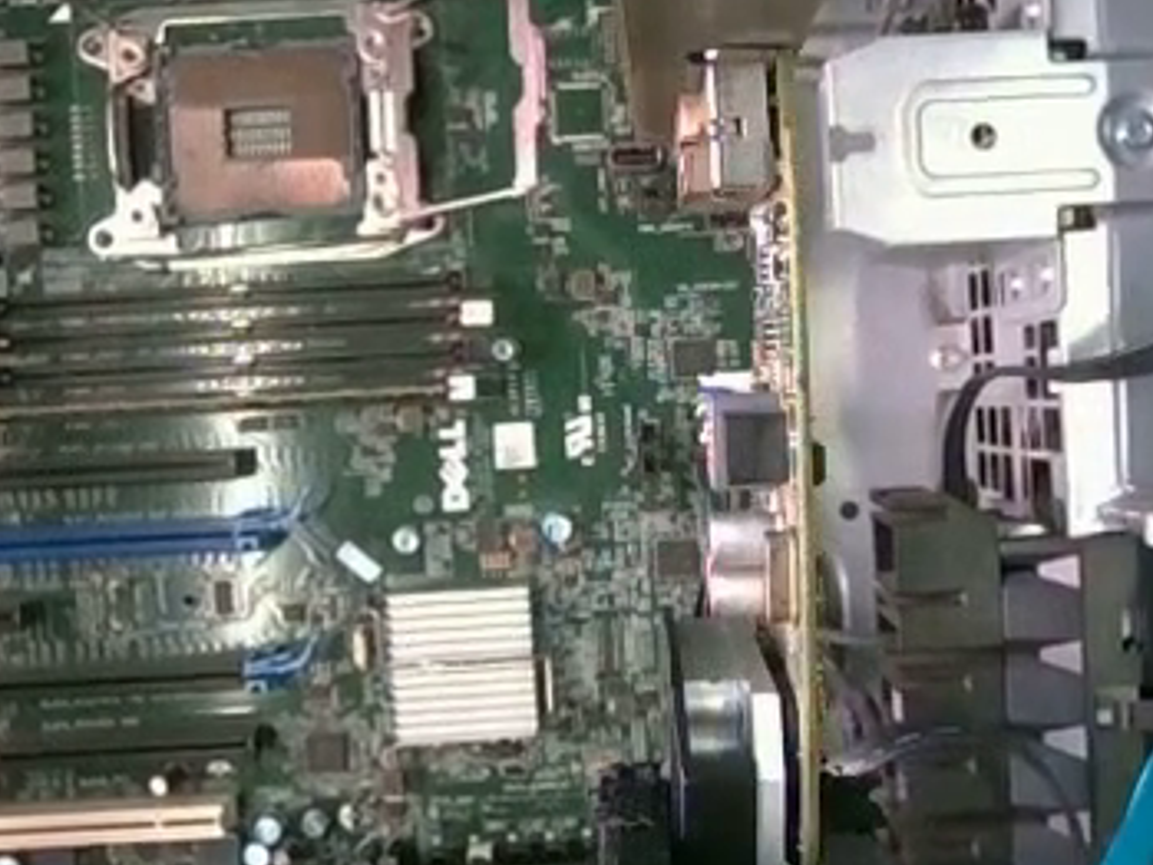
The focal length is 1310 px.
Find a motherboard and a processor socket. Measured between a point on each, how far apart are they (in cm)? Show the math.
Motherboard: at (262, 321), depth ≈ 38.0 cm
Processor socket: at (262, 123), depth ≈ 37.9 cm
Difference across the image ≈ 5.8 cm
Depth difference = 38.0 - 37.9 = 0.1 cm
Total distance = √(difference across the image² + depth difference²) = √(5.8² + 0.1²) = 5.8 cm
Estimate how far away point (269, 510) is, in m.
0.38
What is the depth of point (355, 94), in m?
0.38
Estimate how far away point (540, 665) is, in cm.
38.3
